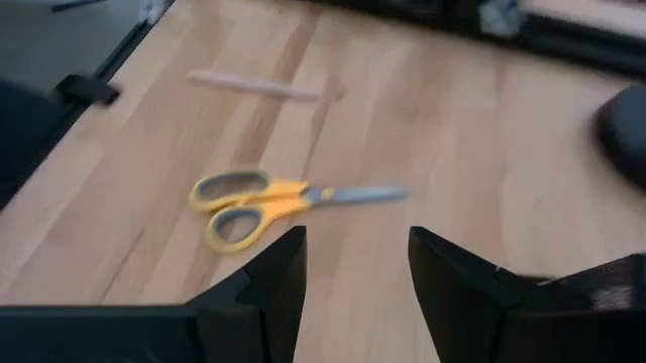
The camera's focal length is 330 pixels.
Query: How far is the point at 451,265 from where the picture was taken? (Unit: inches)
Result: 3 in.
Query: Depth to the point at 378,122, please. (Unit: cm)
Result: 35 cm.
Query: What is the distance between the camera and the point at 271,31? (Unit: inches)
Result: 16 in.
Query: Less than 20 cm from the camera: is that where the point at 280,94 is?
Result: No.
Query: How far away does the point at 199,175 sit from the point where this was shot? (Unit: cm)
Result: 30 cm.
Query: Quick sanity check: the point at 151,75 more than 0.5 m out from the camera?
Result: No.
